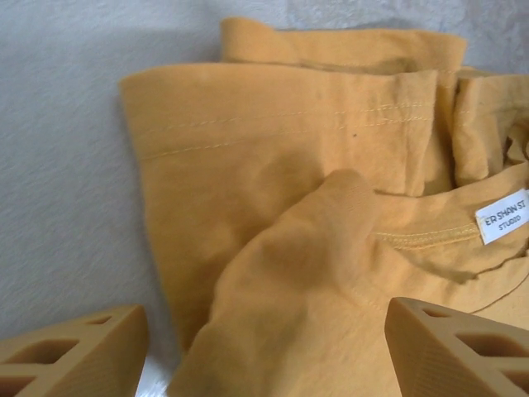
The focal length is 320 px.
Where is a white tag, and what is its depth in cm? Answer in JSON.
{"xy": [502, 217], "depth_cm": 16.5}
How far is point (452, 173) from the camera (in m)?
0.17
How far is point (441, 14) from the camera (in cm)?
17.9
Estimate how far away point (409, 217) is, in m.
0.14
